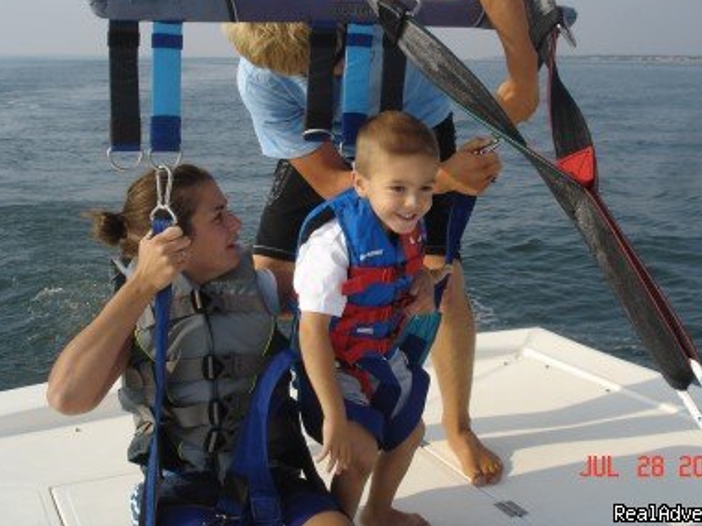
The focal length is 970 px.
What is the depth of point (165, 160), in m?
1.735
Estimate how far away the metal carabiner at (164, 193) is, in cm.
172.0
